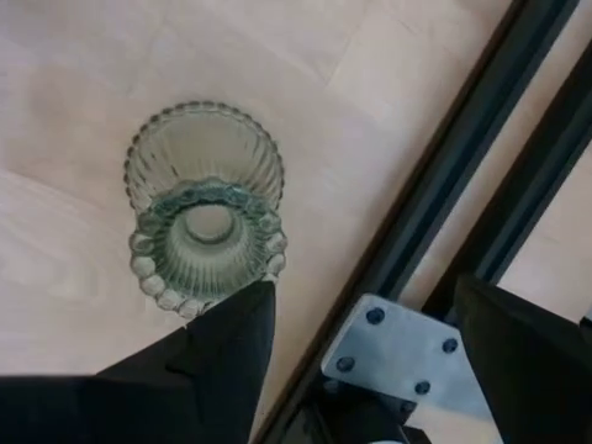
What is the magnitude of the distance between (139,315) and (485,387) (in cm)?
16.6

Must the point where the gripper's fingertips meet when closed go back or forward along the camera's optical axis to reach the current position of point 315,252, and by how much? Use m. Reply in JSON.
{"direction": "forward", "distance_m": 0.099}

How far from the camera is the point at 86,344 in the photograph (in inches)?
7.83

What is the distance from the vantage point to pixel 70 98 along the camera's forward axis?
163 mm

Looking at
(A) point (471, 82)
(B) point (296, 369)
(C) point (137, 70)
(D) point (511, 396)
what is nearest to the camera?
(D) point (511, 396)

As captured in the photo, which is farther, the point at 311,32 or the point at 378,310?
the point at 378,310

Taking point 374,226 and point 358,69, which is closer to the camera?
point 358,69

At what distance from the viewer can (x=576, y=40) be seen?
19.5cm

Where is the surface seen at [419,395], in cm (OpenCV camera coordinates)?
(7.3, 10.1, 22.5)

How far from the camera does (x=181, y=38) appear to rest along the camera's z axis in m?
0.16

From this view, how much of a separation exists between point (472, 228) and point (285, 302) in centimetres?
11.4

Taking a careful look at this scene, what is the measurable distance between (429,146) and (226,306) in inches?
6.01

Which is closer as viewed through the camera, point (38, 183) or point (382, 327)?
point (38, 183)

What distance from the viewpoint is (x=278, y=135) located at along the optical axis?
0.18m

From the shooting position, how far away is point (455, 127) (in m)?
0.19

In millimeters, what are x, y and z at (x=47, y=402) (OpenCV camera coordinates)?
(-22, 16, 36)

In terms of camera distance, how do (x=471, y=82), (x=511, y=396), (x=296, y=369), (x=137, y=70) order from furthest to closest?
(x=296, y=369), (x=471, y=82), (x=137, y=70), (x=511, y=396)

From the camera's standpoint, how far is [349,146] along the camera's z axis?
192 mm

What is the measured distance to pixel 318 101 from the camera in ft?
0.59

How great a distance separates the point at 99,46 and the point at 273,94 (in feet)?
0.23

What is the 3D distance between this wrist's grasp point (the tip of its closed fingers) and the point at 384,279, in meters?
0.10

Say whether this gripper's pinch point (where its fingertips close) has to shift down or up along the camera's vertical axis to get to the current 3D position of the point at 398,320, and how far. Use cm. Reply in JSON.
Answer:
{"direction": "down", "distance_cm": 3.3}

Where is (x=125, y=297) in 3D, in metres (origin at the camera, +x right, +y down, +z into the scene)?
(-0.081, 0.036, 0.195)

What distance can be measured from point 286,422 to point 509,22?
243mm

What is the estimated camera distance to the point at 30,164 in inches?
6.60

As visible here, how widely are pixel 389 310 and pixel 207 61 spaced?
0.14 metres

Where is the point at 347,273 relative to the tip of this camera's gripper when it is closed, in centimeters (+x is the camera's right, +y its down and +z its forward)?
(0.9, 0.9, 10.7)
